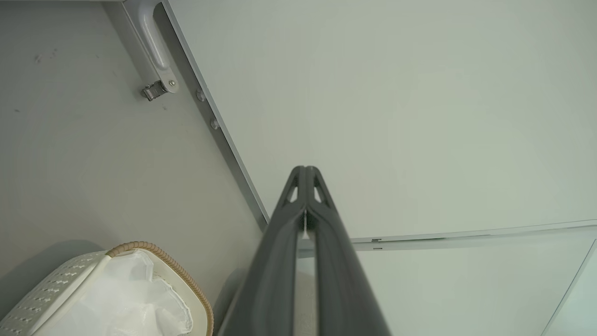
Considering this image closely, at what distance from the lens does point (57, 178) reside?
0.347 m

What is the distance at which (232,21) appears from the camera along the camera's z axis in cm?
51.5

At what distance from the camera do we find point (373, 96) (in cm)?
55.3

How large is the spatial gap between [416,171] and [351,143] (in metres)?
0.203

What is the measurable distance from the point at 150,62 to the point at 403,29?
21.02 inches

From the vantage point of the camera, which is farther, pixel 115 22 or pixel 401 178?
pixel 401 178

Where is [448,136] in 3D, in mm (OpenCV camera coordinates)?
(384, -61, 573)

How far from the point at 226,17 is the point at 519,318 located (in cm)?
157.2

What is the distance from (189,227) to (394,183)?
1.927ft

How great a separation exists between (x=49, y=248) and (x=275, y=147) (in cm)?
50.9

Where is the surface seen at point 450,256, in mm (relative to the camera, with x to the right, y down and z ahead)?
(545, 343, 791)

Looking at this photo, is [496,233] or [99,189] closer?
[99,189]

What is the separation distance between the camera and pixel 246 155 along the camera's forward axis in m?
0.725

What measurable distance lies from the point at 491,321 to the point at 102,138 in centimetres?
154.6

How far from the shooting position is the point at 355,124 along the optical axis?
60.3cm

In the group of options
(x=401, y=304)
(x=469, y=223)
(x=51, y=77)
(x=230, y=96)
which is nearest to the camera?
(x=51, y=77)

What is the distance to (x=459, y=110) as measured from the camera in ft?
1.742

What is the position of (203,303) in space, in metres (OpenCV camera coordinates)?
(-0.178, 0.272, 0.426)

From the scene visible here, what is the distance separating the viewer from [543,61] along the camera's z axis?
1.429 ft

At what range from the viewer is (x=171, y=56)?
0.597 metres

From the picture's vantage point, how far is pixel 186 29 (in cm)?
53.9

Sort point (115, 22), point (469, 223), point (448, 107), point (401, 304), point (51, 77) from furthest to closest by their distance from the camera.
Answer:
point (401, 304)
point (469, 223)
point (448, 107)
point (115, 22)
point (51, 77)

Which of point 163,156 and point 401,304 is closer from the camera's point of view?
point 163,156
